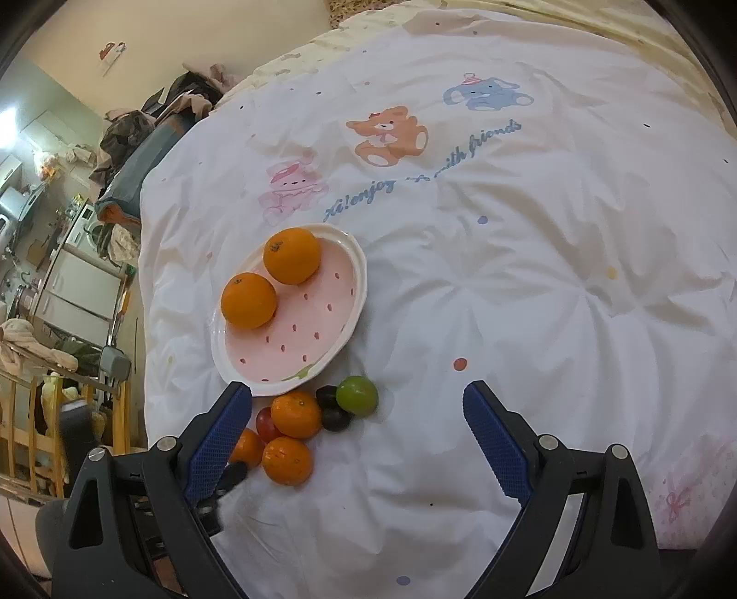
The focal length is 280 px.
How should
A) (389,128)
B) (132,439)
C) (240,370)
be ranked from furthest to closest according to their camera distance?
1. (132,439)
2. (389,128)
3. (240,370)

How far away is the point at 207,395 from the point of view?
11.37 inches

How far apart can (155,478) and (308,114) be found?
22.52 inches

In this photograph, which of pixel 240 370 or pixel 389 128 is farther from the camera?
pixel 389 128

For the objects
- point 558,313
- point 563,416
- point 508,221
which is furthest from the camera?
point 508,221

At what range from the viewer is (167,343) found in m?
0.348

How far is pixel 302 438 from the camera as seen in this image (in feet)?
0.720

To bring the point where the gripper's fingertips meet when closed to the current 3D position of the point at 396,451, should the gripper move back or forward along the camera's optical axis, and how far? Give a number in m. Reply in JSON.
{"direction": "forward", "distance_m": 0.056}

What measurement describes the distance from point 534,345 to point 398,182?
220 mm

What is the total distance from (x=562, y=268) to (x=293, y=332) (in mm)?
260

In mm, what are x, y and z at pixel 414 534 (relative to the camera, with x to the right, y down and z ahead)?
(39, 156, 146)

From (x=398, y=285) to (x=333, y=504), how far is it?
7.62 inches

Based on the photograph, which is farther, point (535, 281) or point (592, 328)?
point (535, 281)

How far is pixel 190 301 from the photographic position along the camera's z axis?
14.43 inches

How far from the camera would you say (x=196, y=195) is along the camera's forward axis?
0.486 meters

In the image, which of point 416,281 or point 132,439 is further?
point 132,439

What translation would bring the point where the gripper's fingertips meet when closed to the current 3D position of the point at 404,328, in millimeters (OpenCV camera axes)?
(37, -19, 98)

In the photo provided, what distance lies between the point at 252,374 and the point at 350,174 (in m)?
0.264

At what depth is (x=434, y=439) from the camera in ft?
0.573

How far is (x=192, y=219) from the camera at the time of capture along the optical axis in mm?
450

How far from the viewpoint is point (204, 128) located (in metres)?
0.601

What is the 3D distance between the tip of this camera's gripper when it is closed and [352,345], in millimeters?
114

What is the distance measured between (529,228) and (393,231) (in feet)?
0.433

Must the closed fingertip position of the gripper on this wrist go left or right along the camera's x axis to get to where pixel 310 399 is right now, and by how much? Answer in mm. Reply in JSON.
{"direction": "left", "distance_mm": 41}

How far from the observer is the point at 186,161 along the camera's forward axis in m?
0.534

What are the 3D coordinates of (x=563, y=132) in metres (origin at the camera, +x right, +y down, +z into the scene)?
(0.229, -0.194, 0.208)

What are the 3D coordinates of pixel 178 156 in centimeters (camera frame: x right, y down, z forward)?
(-44.6, -37.5, 53.4)
